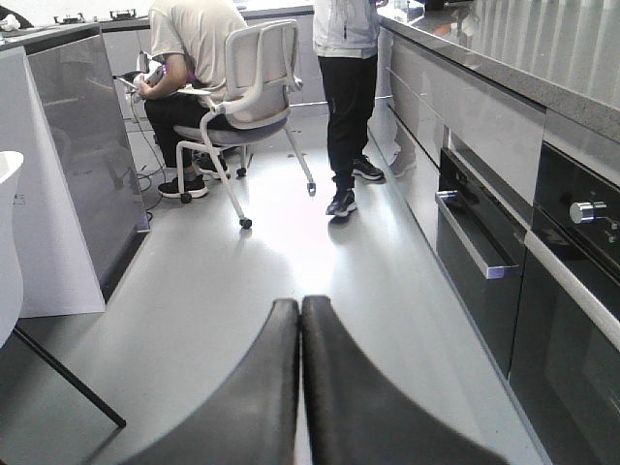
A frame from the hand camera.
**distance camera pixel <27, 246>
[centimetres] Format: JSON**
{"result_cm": 160.3}

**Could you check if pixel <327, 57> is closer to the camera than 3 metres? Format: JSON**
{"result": true}

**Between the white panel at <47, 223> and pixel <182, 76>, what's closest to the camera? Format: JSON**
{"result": "white panel at <47, 223>"}

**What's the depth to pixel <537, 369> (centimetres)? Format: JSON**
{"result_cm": 98.3}

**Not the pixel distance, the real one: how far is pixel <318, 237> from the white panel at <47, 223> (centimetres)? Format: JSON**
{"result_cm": 104.2}

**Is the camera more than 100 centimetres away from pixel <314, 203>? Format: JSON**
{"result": true}

